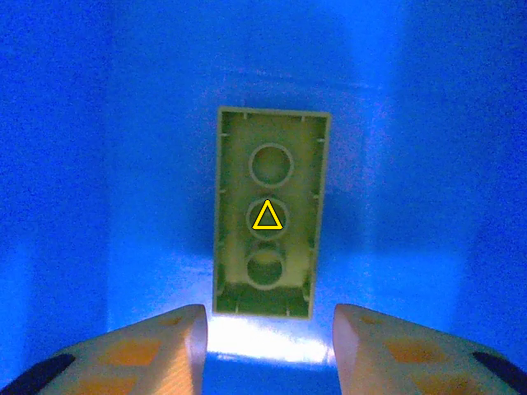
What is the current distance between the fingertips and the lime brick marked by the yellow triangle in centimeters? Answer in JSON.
{"value_cm": 3}

